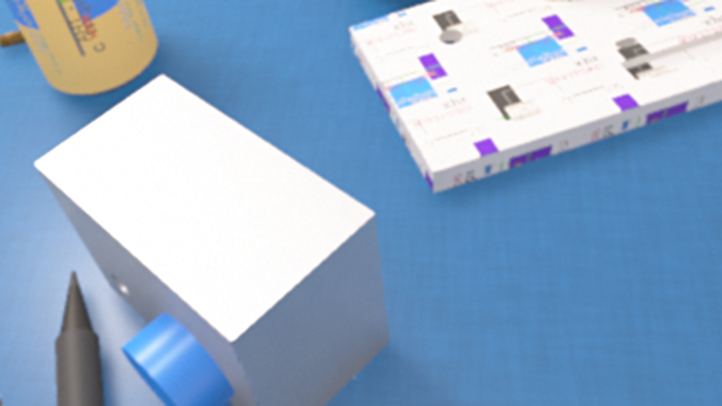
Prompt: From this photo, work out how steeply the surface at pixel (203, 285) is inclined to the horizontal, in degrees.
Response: 0

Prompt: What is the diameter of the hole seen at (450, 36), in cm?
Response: 1.3

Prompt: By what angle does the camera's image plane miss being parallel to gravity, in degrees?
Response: 49

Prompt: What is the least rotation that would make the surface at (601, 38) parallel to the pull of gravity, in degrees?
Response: 90

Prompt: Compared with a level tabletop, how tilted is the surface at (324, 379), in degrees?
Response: 90

